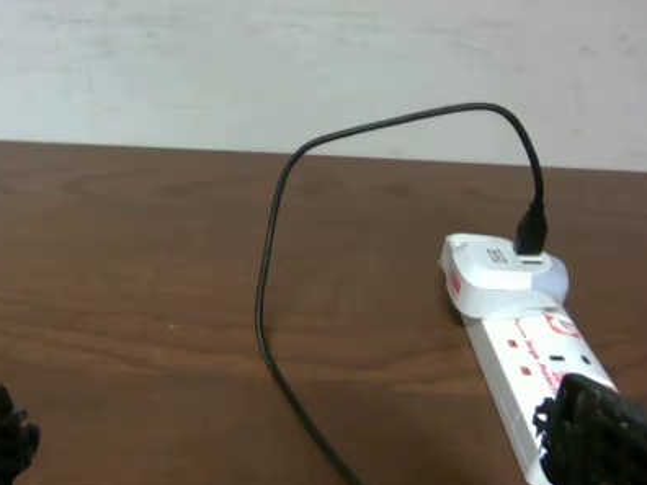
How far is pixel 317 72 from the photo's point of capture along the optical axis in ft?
1.89

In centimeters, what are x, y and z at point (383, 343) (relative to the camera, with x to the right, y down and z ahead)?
(3.8, 6.6, 35.2)

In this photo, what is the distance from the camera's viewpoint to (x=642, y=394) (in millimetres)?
339

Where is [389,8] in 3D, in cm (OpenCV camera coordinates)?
(6.6, -23.8, 54.5)

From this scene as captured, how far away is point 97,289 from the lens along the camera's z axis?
369 millimetres

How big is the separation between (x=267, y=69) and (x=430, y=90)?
0.18m

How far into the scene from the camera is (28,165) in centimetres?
53.2

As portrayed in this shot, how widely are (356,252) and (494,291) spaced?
0.13 m

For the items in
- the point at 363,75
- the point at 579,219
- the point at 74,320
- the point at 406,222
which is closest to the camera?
the point at 74,320

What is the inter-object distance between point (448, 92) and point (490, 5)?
93 millimetres

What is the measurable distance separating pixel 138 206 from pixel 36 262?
11.0cm

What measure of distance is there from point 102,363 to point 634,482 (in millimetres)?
296

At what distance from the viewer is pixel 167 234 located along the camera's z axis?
0.44 metres

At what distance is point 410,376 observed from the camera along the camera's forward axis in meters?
0.33

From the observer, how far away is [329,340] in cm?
35.0

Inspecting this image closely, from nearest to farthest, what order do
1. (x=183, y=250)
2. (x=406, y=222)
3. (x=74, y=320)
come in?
(x=74, y=320)
(x=183, y=250)
(x=406, y=222)

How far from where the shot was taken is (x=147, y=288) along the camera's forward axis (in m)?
0.38

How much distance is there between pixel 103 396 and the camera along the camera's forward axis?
290 mm

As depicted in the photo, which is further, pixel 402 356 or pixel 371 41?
pixel 371 41

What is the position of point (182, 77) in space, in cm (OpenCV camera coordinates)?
(-15.7, -18.2, 57.1)

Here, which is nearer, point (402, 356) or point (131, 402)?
point (131, 402)

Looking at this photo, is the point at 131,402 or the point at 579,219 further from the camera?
the point at 579,219

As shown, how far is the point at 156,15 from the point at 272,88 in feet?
0.47
